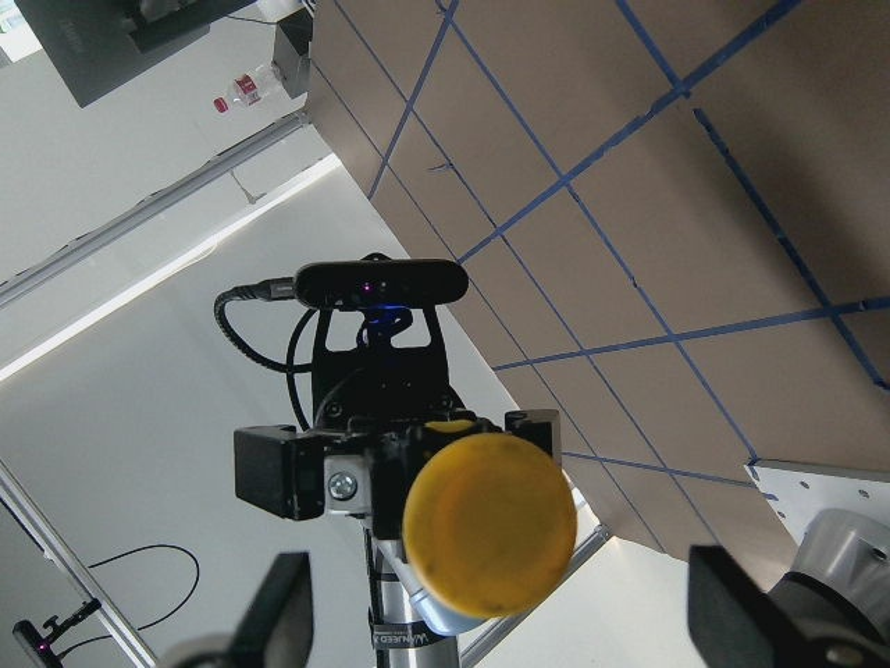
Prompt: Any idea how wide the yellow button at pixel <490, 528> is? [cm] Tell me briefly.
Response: Looks like 3.8 centimeters.

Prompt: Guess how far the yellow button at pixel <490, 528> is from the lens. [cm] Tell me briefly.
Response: That's 13.7 centimeters.

